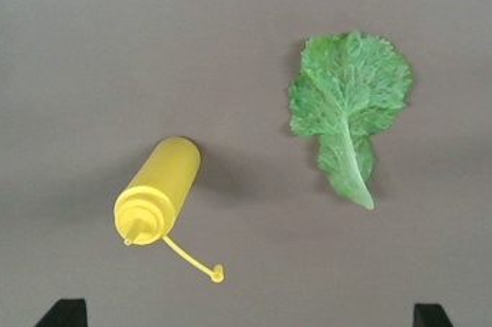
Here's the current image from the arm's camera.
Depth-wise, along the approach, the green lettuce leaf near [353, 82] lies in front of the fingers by 36.9 cm.
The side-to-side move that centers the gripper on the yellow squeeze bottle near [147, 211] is 9.6 cm to the left.
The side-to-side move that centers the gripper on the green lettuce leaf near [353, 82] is 7.3 cm to the right.
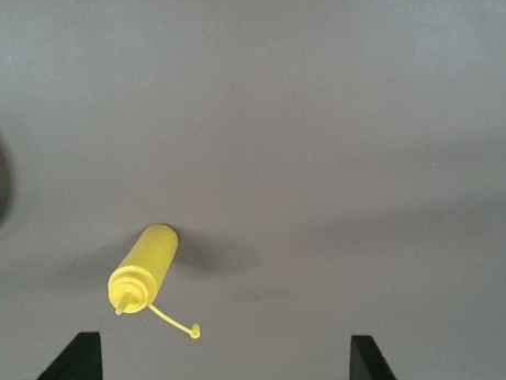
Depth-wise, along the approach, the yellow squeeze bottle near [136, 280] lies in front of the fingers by 23.6 cm.
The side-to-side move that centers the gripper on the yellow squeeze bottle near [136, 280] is 10.2 cm to the left.
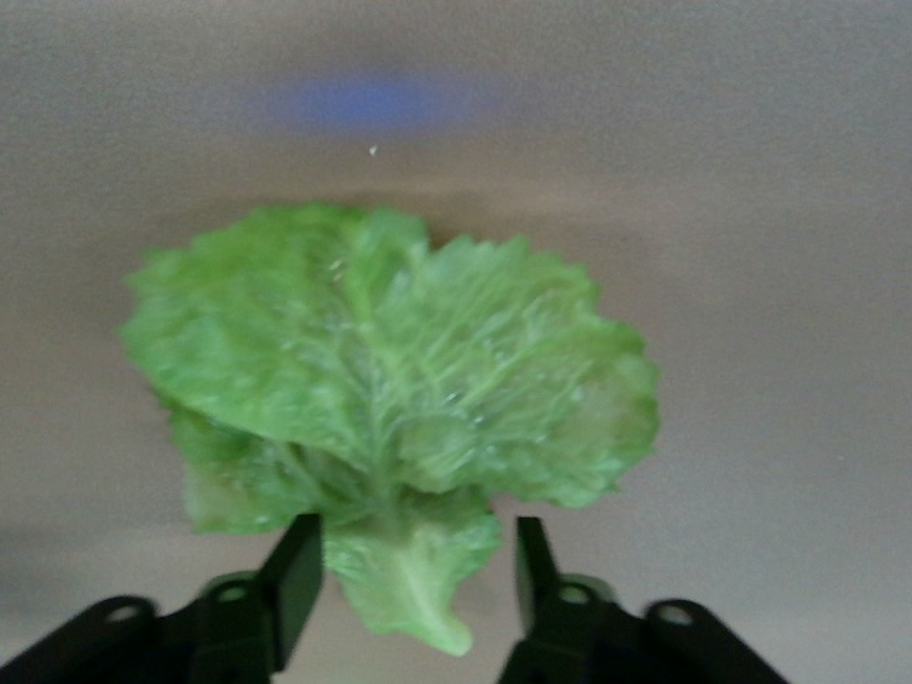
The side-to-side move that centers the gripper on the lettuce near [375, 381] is 0.7 cm to the left.
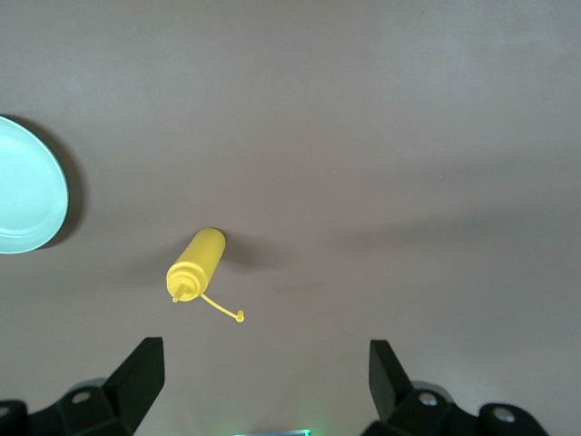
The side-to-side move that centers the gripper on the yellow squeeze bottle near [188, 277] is 10.4 cm to the left.
